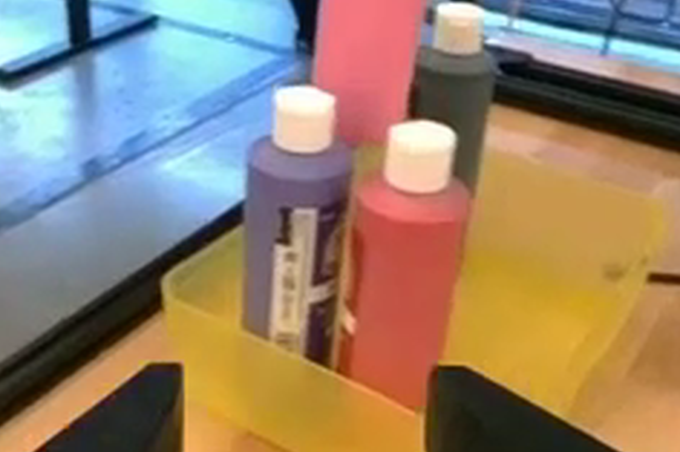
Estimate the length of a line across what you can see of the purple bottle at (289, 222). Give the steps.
Actual span ≈ 4.5 cm
Edges: (244, 217), (342, 228)
Span in the image = sqrt((342 - 244)^2 + (228 - 217)^2) = 99 px
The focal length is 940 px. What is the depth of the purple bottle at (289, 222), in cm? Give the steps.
Depth = focal length * actual span / span in the image = 940 * 4.5 / 99 = 42.7 cm
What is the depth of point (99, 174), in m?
2.48
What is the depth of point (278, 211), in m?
0.42
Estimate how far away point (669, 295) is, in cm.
57.5
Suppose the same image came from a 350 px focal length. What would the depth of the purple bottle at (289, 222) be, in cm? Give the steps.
Depth = focal length * actual span / span in the image = 350 * 4.5 / 99 = 15.9 cm
